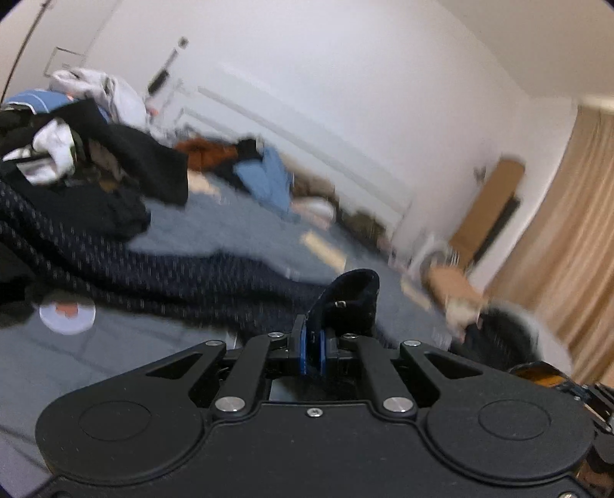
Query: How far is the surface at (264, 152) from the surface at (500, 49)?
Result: Around 7.4 ft
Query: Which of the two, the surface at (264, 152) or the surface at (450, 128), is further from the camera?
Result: The surface at (450, 128)
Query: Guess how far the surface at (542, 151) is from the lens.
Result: Around 5.6 ft
